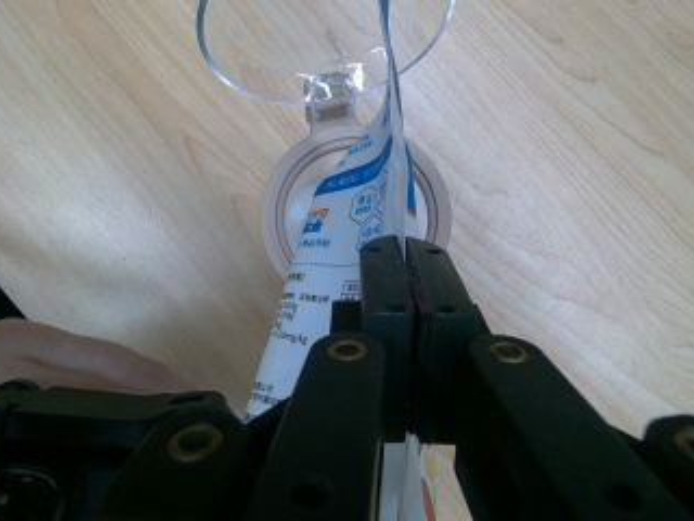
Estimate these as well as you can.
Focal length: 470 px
[request] Farther one, point (46, 363) or point (638, 422)?
Options: point (638, 422) | point (46, 363)
[reply] point (638, 422)
[request] Find the distance between point (406, 124) and the camera.
Options: 10.4 cm | 29.3 cm | 17.5 cm
[reply] 29.3 cm
[request] From where this photo was taken, how far away is point (528, 85)?
Options: 55.5 cm | 29.6 cm
[reply] 29.6 cm
[request] What distance is point (289, 166) from the camera at?
Options: 19.3 cm | 9.3 cm | 40.2 cm
[reply] 19.3 cm
[request] Depth of point (291, 87) from the viewer?
Options: 14.7 cm | 115.1 cm | 57.9 cm | 29.1 cm
[reply] 29.1 cm
[request] Given 70 cm, is point (9, 90) nearer the camera than that?
Options: No | Yes
[reply] Yes
